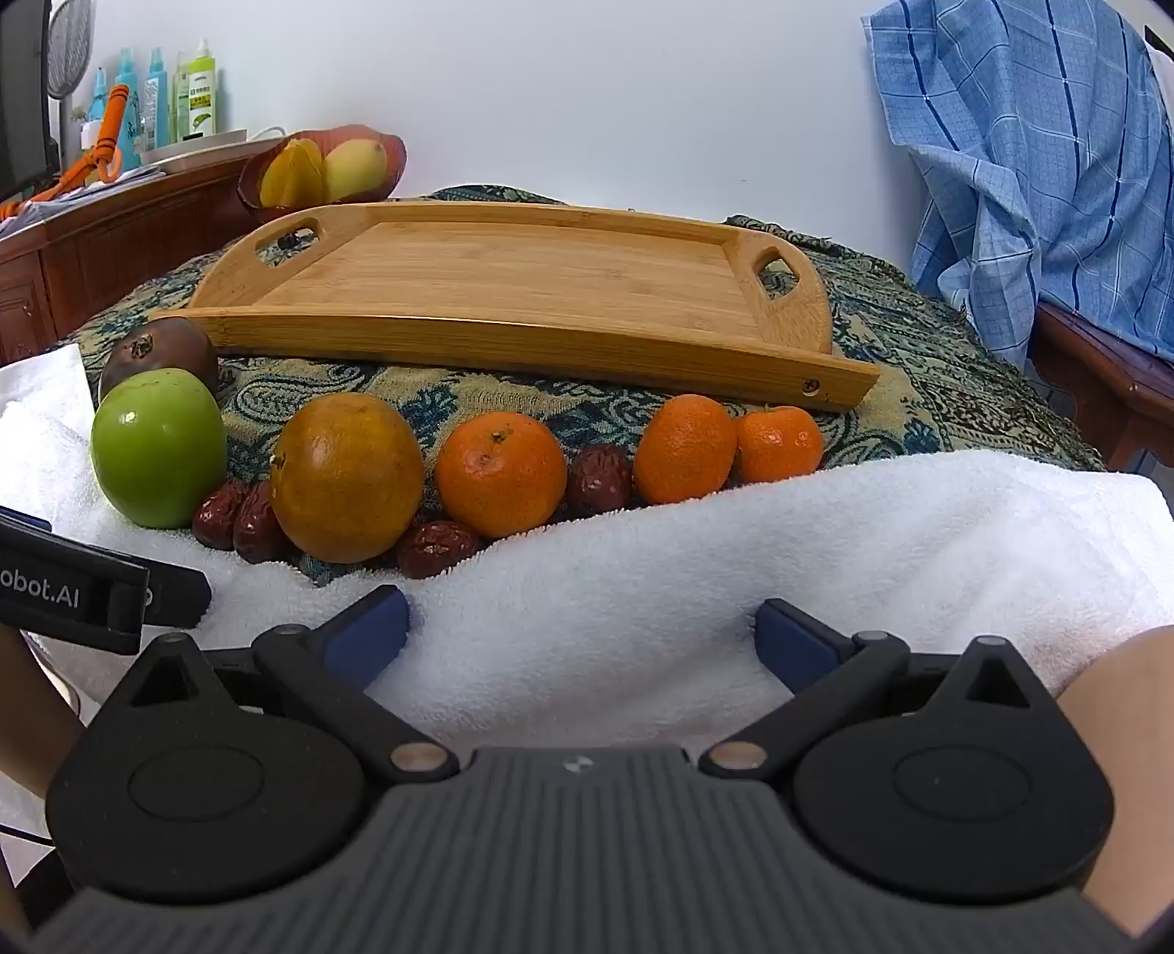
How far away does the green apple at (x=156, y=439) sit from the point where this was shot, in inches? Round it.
It's about 6in away.
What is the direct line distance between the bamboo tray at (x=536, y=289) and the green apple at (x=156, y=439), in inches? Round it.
Around 9in, point to point.
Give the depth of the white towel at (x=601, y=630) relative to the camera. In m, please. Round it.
About 0.14m from the camera.
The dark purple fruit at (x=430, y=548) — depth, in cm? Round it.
I'd say 16cm.
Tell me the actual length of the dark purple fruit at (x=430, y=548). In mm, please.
Looks like 25mm.
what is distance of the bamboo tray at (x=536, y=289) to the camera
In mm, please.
Roughly 304mm.
